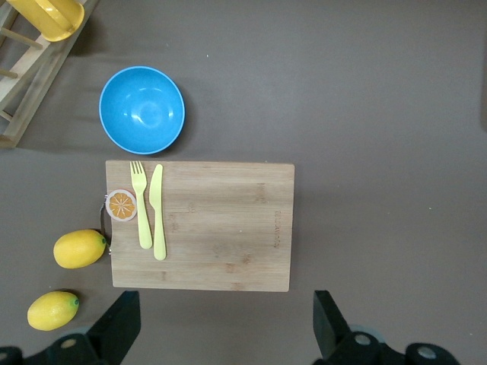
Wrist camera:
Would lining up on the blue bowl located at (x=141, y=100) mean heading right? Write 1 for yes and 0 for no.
0
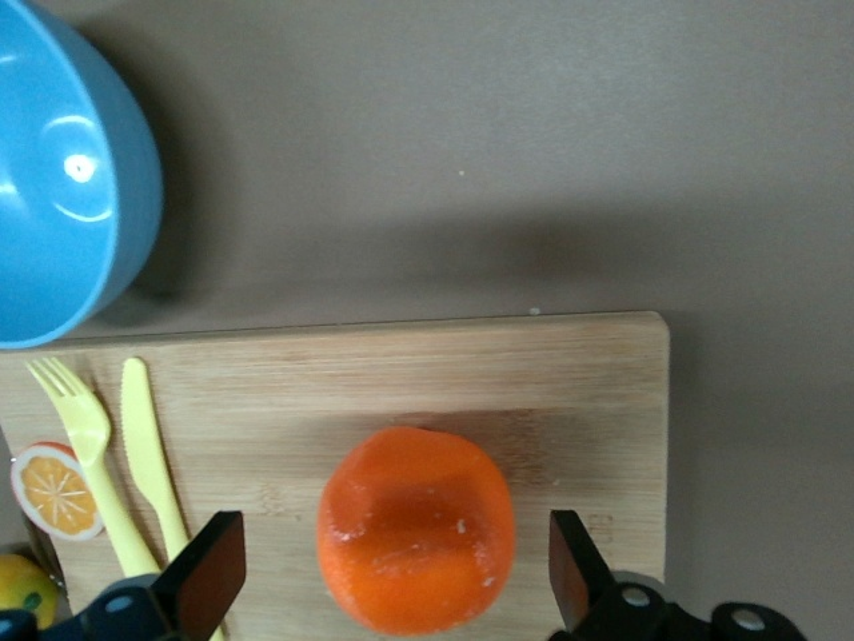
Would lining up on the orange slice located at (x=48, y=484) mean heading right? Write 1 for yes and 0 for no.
0
